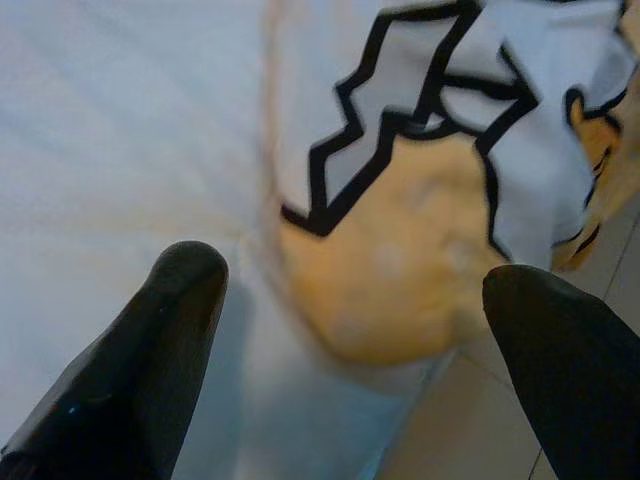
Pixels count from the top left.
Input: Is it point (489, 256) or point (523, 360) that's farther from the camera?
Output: Point (489, 256).
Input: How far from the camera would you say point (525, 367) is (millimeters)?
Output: 84 millimetres.
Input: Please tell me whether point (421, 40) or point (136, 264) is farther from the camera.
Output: Point (421, 40).
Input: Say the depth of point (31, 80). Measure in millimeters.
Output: 123 millimetres.
